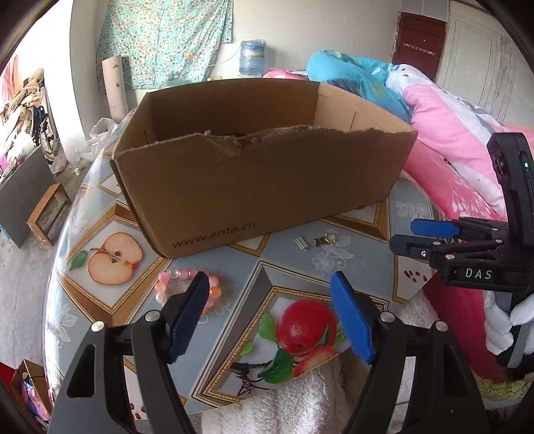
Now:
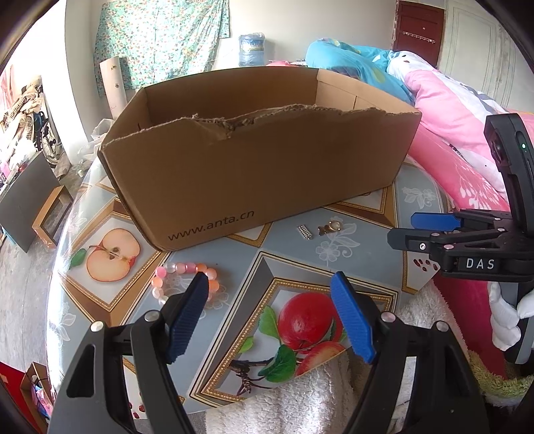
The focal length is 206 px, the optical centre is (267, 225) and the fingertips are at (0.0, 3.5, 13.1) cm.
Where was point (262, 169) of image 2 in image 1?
[267, 184]
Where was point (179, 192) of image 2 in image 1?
[189, 202]
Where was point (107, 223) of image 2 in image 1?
[109, 226]
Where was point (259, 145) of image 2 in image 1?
[265, 162]
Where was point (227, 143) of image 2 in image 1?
[235, 160]
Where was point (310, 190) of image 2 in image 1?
[309, 204]
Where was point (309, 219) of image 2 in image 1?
[306, 231]
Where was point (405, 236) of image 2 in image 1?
[407, 243]
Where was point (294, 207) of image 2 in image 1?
[293, 219]
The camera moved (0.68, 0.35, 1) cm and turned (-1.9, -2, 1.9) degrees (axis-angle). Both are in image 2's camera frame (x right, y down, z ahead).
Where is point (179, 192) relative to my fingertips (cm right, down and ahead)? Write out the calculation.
In image 1: (189, 202)
Lens distortion: too large to triangulate
Depth ≈ 12.5 cm
Right of the camera ≈ -5.8 cm
Down from the camera ≈ -2.2 cm
Offset = (right, down, depth) - fingertips = (-5.8, -2.2, 12.5) - (0.0, 3.5, 13.1) = (-5.8, -5.7, -0.6) cm
Between the fingers? no
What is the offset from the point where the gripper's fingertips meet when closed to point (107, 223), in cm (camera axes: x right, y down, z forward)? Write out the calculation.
In image 1: (109, 226)
Lens distortion: too large to triangulate
Depth ≈ 18.4 cm
Right of the camera ≈ -18.4 cm
Down from the camera ≈ -0.2 cm
Offset = (right, down, depth) - fingertips = (-18.4, -0.2, 18.4) - (0.0, 3.5, 13.1) = (-18.4, -3.7, 5.3) cm
Between the fingers? no
